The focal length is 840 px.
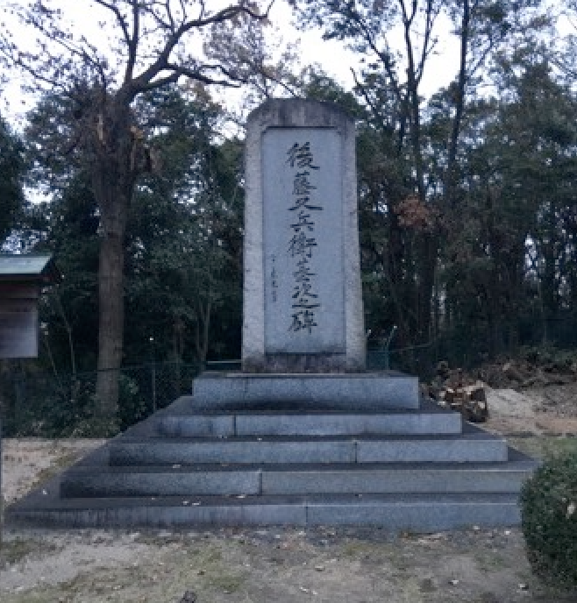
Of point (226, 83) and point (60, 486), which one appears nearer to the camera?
point (60, 486)

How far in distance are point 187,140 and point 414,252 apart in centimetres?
661

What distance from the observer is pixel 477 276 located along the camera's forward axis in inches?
1004

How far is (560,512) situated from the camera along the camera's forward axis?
4.19 m

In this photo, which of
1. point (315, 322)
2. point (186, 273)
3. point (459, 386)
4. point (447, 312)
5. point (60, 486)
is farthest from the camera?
point (447, 312)

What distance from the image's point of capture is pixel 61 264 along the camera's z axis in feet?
54.5

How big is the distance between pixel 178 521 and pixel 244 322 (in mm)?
2809

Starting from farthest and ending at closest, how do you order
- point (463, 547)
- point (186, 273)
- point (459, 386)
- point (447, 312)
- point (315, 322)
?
point (447, 312) → point (186, 273) → point (459, 386) → point (315, 322) → point (463, 547)

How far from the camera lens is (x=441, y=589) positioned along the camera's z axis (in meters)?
4.77

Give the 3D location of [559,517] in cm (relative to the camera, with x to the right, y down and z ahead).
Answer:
(136, 108, 420)

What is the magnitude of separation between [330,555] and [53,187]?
14.1 metres

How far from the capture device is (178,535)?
18.7ft

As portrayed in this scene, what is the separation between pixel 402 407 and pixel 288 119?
123 inches

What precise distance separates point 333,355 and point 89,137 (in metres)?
9.14

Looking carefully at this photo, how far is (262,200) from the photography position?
8.43 metres

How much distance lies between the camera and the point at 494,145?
22281mm

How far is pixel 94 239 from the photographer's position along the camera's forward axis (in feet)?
55.8

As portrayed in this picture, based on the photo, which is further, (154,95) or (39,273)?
(154,95)

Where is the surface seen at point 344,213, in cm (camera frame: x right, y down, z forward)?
(56, -89, 845)

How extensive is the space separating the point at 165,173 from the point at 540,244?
14996 mm

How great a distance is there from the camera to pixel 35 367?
62.5ft

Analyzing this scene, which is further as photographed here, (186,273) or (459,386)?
(186,273)

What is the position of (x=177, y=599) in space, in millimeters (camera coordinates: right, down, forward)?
(-603, 1624, 4551)
